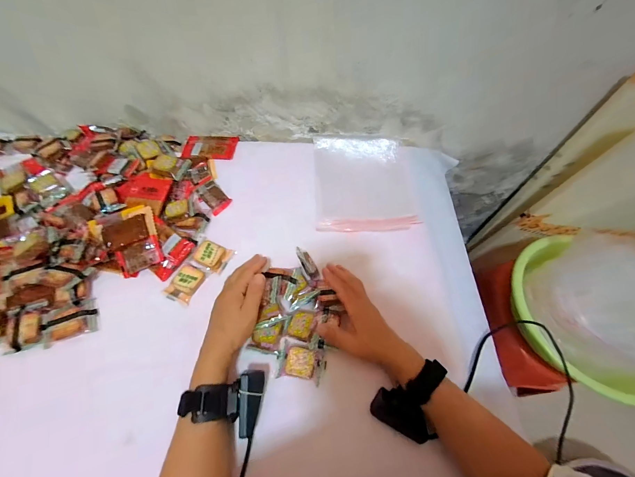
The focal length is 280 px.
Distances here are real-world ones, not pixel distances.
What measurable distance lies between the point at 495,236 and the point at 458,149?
0.315 m

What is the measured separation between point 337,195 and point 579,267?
491 mm

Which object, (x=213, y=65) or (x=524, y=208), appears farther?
(x=524, y=208)

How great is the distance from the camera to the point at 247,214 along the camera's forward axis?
0.546 metres

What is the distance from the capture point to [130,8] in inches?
18.24

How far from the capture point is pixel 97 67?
0.519 meters

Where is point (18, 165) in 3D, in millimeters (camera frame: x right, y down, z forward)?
(-572, -140, 527)

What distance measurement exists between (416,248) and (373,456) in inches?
12.02

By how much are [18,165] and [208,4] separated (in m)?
0.470

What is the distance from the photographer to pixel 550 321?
0.535 metres

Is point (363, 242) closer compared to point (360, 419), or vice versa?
point (360, 419)

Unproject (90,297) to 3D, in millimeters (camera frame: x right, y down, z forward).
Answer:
(-343, 90, 416)

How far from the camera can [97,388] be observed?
1.252 ft

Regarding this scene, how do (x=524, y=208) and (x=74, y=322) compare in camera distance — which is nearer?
(x=74, y=322)

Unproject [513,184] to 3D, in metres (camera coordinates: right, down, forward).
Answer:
(0.508, -0.141, 0.713)

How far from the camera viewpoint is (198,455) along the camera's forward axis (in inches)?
11.75

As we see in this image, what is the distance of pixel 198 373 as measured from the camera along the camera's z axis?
0.323 m

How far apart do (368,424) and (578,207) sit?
2.739ft

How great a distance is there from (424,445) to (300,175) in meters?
0.474

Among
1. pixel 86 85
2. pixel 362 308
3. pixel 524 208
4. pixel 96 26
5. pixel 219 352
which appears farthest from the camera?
pixel 524 208

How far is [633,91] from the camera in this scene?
46.4 centimetres

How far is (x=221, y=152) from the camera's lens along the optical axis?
575mm

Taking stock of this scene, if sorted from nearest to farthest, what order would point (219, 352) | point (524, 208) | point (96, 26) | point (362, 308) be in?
point (219, 352), point (362, 308), point (96, 26), point (524, 208)
